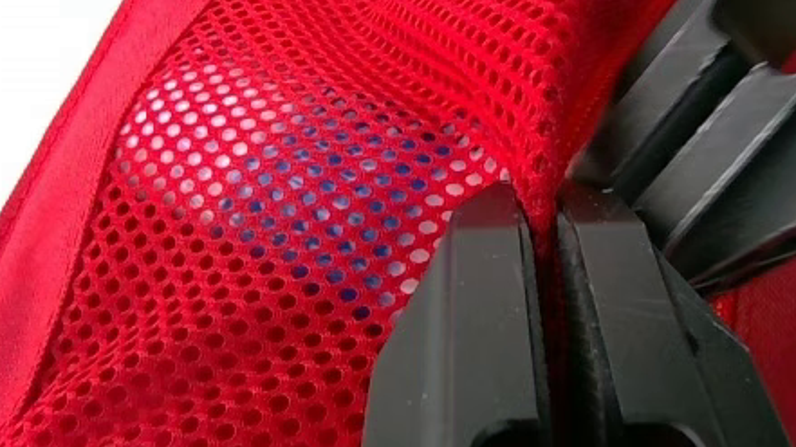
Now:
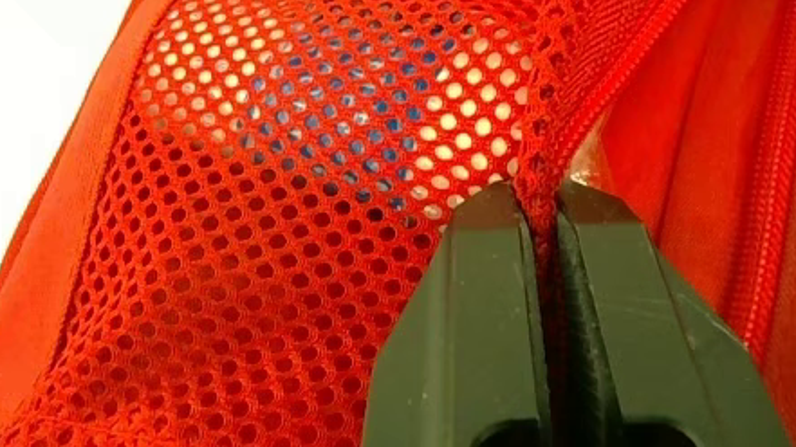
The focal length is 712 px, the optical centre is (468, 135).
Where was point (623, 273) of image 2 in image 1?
on the gripper
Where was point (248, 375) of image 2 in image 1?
moved
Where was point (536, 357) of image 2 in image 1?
on the gripper
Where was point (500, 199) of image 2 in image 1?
on the gripper
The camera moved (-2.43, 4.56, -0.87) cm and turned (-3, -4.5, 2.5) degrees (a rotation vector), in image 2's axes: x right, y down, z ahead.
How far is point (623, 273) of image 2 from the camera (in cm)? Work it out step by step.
Same point in image 1: it moves with the camera, so can't triangulate
Depth by eye ~ 6.9 cm
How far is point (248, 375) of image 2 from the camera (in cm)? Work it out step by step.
Same point in image 1: it moved, so can't triangulate
Depth by eye ~ 9.9 cm
